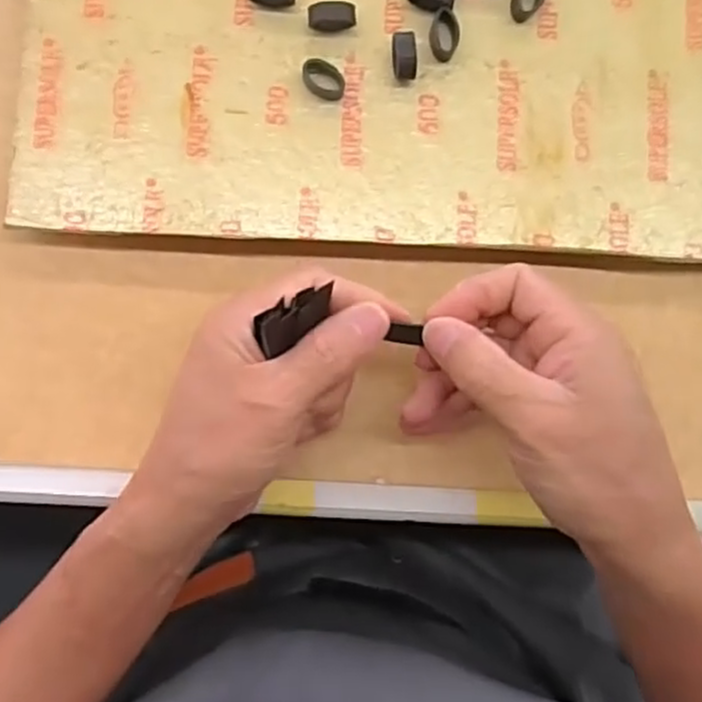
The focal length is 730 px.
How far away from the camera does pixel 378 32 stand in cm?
33.7

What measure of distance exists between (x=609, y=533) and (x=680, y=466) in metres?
0.110

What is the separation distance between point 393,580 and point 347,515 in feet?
0.407

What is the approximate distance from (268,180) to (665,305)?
206 mm

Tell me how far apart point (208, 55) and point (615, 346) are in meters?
0.222

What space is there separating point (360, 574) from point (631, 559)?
0.215 m

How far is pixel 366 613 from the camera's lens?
41.2 cm

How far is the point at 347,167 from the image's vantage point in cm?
33.7

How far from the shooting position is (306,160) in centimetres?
33.5

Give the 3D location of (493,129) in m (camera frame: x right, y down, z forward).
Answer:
(0.067, -0.106, 0.344)

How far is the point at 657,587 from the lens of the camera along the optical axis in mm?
290

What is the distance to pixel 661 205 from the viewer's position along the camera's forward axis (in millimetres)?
354

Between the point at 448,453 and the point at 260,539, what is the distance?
0.643 feet

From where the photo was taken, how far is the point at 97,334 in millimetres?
348

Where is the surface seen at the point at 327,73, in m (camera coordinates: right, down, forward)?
(-0.012, -0.131, 0.330)

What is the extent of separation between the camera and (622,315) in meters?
0.371

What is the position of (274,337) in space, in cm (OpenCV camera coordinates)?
(-3.0, -0.6, 28.1)

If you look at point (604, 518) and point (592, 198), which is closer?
point (604, 518)

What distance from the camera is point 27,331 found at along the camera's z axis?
34.5cm

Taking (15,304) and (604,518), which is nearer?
(604,518)

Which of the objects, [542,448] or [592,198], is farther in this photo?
[592,198]
